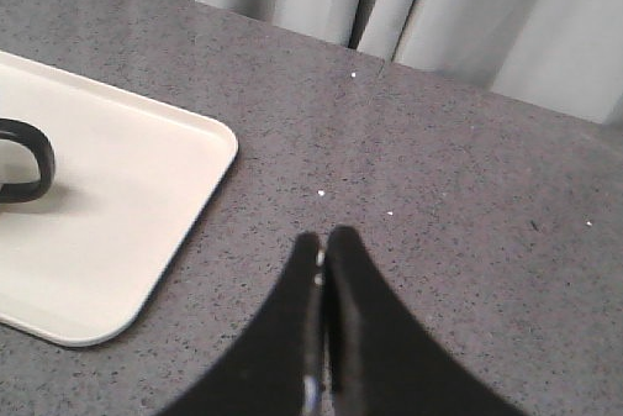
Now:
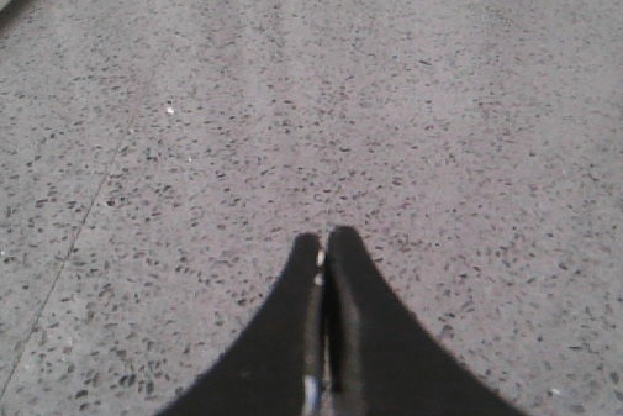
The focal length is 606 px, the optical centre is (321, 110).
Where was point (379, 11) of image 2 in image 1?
[447, 306]
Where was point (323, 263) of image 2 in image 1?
on the gripper
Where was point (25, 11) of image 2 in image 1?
[196, 234]
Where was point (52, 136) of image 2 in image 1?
hidden
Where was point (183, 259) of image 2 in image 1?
out of view
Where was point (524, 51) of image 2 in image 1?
[545, 396]
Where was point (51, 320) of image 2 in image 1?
out of view
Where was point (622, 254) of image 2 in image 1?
out of view
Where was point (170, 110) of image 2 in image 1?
hidden
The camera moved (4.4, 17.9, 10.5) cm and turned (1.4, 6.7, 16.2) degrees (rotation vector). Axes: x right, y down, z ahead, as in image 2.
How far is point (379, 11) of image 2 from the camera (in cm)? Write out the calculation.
Same point in image 1: (447, 306)
Lens distortion: small
With the camera's turn undone = (447, 306) rotated by (-1.4, -6.7, -16.2) degrees = (427, 285)
Parallax in y = 285 - 11 = 274 px
Pixels from centre = 285 - 110 = 175 px
Depth = (focal length · move down - pixels from centre · move ahead) / parallax = (606 · 17.9 - 175 · 10.5) / 274 = (10847.4 - 1837.5) / 274 = 9009.9 / 274 = 32.9 cm
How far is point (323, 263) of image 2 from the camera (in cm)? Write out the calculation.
Same point in image 1: it moves with the camera, so can't triangulate
Depth by eye ≈ 9.7 cm
